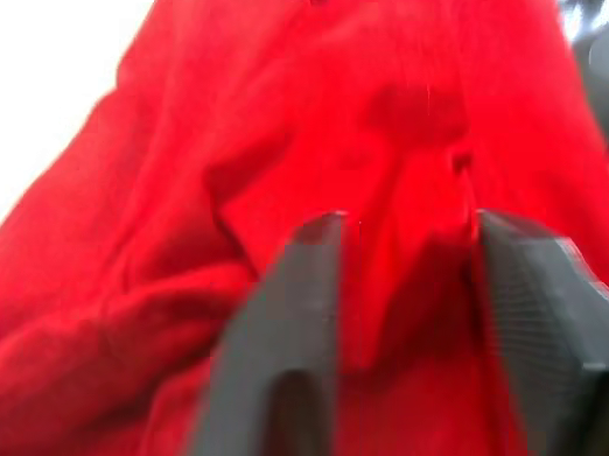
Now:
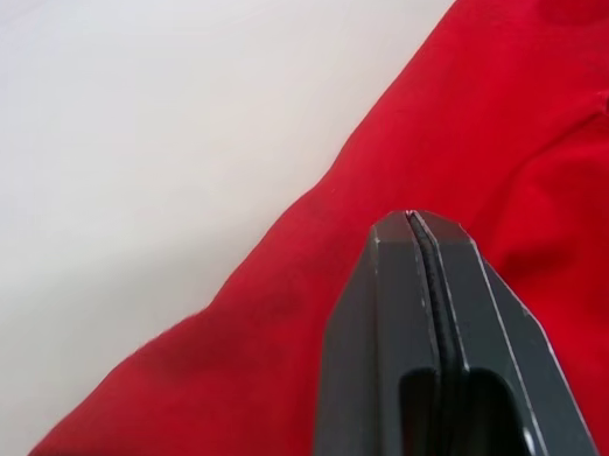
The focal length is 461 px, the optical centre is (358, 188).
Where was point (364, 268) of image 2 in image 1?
on the gripper
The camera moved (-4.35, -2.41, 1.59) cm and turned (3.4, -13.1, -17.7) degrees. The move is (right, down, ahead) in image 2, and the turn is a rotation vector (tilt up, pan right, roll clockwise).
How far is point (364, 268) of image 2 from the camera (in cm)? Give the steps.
Match in image 1: it moves with the camera, so can't triangulate
Depth by eye ≈ 7.1 cm
